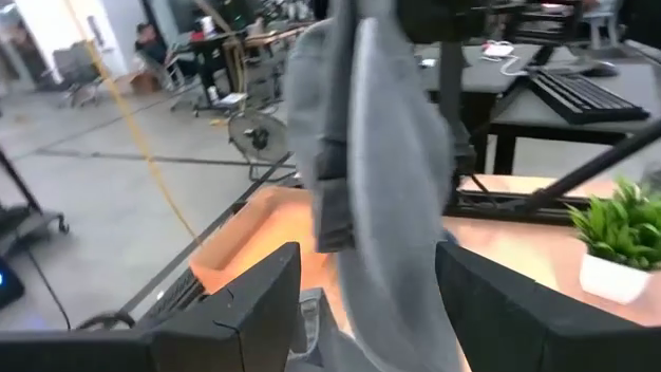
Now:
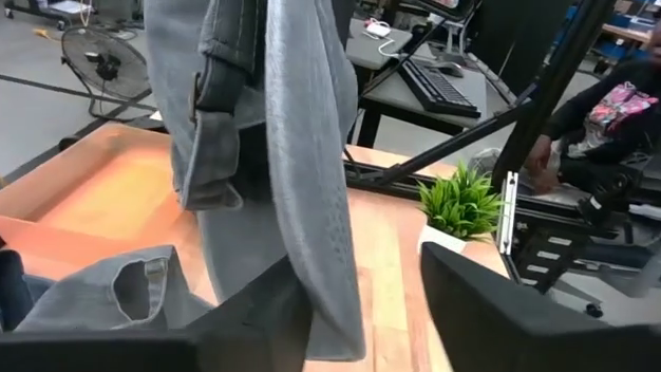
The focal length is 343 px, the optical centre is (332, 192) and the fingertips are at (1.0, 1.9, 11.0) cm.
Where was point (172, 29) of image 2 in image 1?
[302, 120]
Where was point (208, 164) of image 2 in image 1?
[330, 219]
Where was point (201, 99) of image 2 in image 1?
[322, 173]
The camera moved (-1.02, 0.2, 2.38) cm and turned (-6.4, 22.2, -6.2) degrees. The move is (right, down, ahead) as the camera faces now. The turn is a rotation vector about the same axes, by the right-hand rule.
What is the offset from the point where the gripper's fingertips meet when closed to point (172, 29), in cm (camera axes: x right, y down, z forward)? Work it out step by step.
Match in image 1: (302, 120)
Lens distortion: small, but the point shifts too little to triangulate reliably
Depth ≈ 13.7 cm
Right of the camera = (x - centre x) · depth / focal length = (172 - 332) · 13.7 / 343 = -6.4 cm
Down from the camera = (y - centre y) · depth / focal length = (29 - 192) · 13.7 / 343 = -6.5 cm
Offset = (right, down, depth) - fingertips = (-6.4, -6.5, 13.7) - (1.0, 1.9, 11.0) = (-7.4, -8.4, 2.7) cm
Is that point where the fingertips would close? no
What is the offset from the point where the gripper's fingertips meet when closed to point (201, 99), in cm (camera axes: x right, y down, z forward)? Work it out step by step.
Match in image 1: (322, 173)
Lens distortion: small
Corrected for the turn = (322, 173) rotated by (6.4, -22.2, 6.2) degrees = (184, 121)
Parallax in y = 121 - 99 = 22 px
Pixels from centre = 121 - 192 = -71 px
Depth = (focal length · move down - pixels from centre · move ahead) / parallax = (343 · 0.2 - (-71) · 2.38) / 22 = (68.6 - (-168.98)) / 22 = 237.58 / 22 = 10.8 cm
Right of the camera = (x - centre x) · depth / focal length = (201 - 332) · 10.8 / 343 = -4.1 cm
Down from the camera = (y - centre y) · depth / focal length = (99 - 192) · 10.8 / 343 = -2.9 cm
Offset = (right, down, depth) - fingertips = (-4.1, -2.9, 10.8) - (1.0, 1.9, 11.0) = (-5.1, -4.8, -0.2) cm
Is that point where the fingertips would close? no
